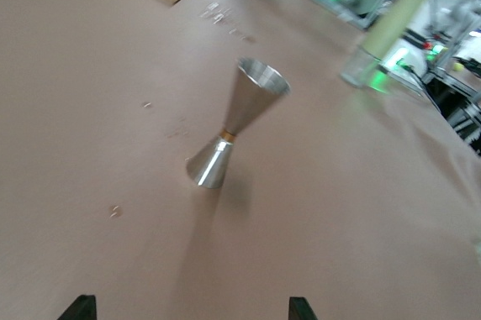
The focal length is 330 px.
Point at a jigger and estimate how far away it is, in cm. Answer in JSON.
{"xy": [232, 125], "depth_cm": 28.5}
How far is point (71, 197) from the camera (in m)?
0.24
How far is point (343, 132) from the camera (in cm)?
57.0
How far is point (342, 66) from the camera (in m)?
0.92
